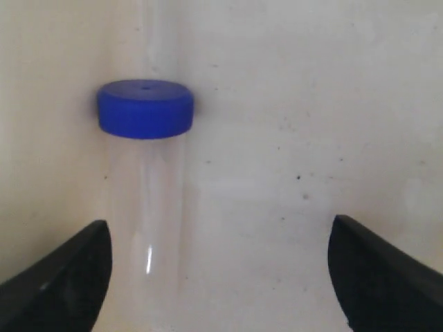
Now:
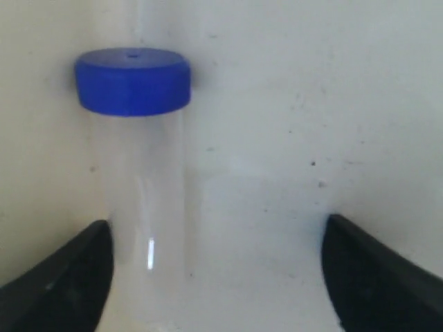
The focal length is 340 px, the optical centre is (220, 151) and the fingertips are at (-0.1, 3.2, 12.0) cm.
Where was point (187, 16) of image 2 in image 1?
[193, 55]
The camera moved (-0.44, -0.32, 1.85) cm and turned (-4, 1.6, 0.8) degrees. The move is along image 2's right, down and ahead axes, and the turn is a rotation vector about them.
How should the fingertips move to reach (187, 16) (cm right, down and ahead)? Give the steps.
Match in image 1: (193, 55)
Lens distortion: small, but the parallax is too slight for a reliable depth
Depth by eye: about 10.1 cm
Right of the camera = (x - centre x) * depth / focal length = (187 - 220) * 10.1 / 340 = -1.0 cm
Down from the camera = (y - centre y) * depth / focal length = (16 - 151) * 10.1 / 340 = -4.0 cm
From the fingertips = (right, down, depth) - fingertips = (-1.0, -4.0, 10.1) - (-0.1, 3.2, 12.0) = (-0.9, -7.2, -1.9) cm
If I closed now, would that point be between the fingertips? no
